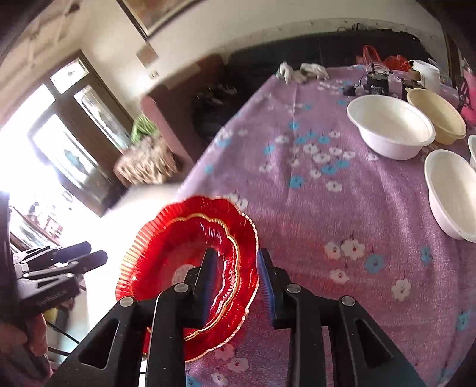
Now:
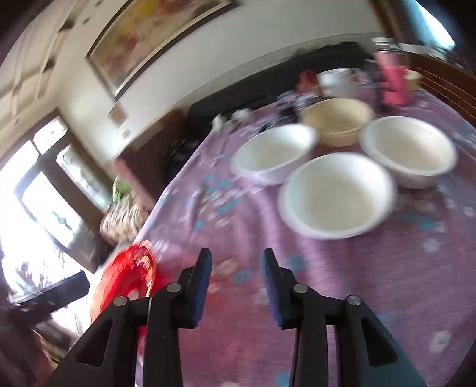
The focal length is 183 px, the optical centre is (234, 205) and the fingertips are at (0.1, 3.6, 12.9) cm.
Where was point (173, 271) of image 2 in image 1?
[267, 240]
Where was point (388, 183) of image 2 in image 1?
out of view
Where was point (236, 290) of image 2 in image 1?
[370, 280]
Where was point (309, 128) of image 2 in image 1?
[422, 112]
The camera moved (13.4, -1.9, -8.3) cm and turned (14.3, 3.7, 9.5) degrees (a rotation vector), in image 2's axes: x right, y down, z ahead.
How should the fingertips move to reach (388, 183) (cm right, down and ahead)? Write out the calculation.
Match in image 1: out of view, so can't triangulate
Depth by eye: about 14.0 cm
Right of the camera: about 16.1 cm
Down from the camera: about -2.3 cm
Offset = (right, down, depth) - fingertips = (16.1, -2.3, 14.0) - (0.1, 3.6, 12.9) = (16.0, -5.9, 1.1) cm
Would the fingertips close on that exact spot? no
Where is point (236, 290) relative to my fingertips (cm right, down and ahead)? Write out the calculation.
Match in image 1: (370, 280)
Lens distortion: too large to triangulate
Depth by eye: about 20.2 cm
Right of the camera: about 0.2 cm
Down from the camera: about 10.1 cm
Offset = (right, down, depth) - fingertips = (0.2, 10.1, 20.2) - (0.1, 3.6, 12.9) = (0.1, 6.5, 7.3) cm
Would the fingertips close on that exact spot? no
